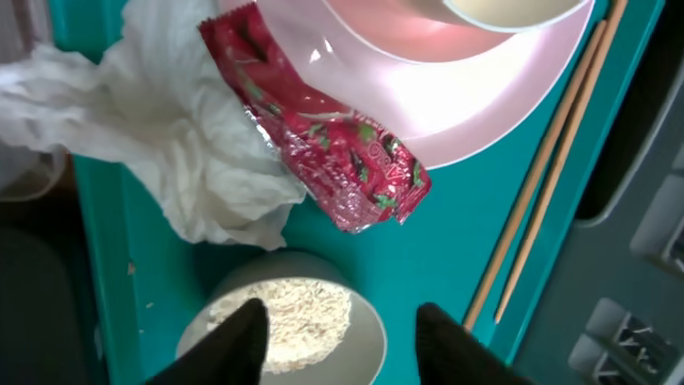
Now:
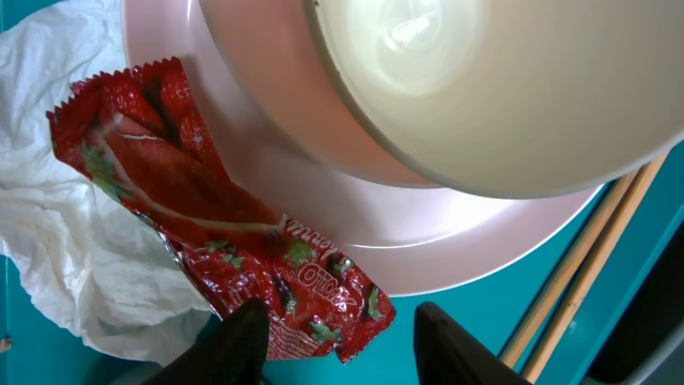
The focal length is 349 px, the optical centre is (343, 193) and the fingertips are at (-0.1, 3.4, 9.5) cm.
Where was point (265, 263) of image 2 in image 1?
[344, 142]
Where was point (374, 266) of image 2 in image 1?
[412, 148]
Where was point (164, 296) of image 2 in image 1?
[259, 196]
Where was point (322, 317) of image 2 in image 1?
[382, 188]
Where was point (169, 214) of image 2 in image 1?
[284, 108]
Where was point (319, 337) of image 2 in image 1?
[381, 205]
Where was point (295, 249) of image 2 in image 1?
[363, 130]
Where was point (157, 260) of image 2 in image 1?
[252, 167]
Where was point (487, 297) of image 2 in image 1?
[495, 167]
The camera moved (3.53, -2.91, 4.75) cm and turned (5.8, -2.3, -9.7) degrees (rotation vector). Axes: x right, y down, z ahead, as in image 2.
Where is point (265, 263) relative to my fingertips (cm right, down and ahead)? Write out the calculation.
Match in image 1: (344, 142)
Lens distortion: small
Without the rotation = (344, 142) rotated by (-5.8, 2.3, 9.7) degrees = (363, 180)
Parallax in x = 363 - 265 = 98 px
Pixels from centre = 363 - 343 = 20 px
Depth = (focal length * move right - pixels from centre * move ahead) / parallax = (349 * 3.53 - 20 * 4.75) / 98 = (1231.97 - 95) / 98 = 1136.97 / 98 = 11.6 cm
Right of the camera = (x - centre x) * depth / focal length = (265 - 343) * 11.6 / 349 = -2.6 cm
Down from the camera = (y - centre y) * depth / focal length = (263 - 193) * 11.6 / 349 = 2.3 cm
From the fingertips = (right, down, depth) - fingertips = (-2.6, 2.3, 11.6) - (-0.1, 3.4, 9.5) = (-2.5, -1.1, 2.1) cm
Would the fingertips close on that exact spot? no
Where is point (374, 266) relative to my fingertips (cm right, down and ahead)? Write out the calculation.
Match in image 1: (412, 148)
Lens distortion: small
Without the rotation = (412, 148) rotated by (-5.8, 2.3, 9.7) degrees = (430, 197)
Parallax in y = 197 - 266 = -69 px
Pixels from centre = 197 - 193 = 4 px
Depth = (focal length * move down - pixels from centre * move ahead) / parallax = (349 * (-2.91) - 4 * 4.75) / (-69) = (-1015.59 - 19) / (-69) = -1034.59 / (-69) = 15.0 cm
Right of the camera = (x - centre x) * depth / focal length = (374 - 343) * 15.0 / 349 = 1.3 cm
Down from the camera = (y - centre y) * depth / focal length = (266 - 193) * 15.0 / 349 = 3.1 cm
From the fingertips = (right, down, depth) - fingertips = (1.3, 3.1, 15.0) - (-0.1, 3.4, 9.5) = (1.4, -0.3, 5.5) cm
Would the fingertips close on that exact spot? no
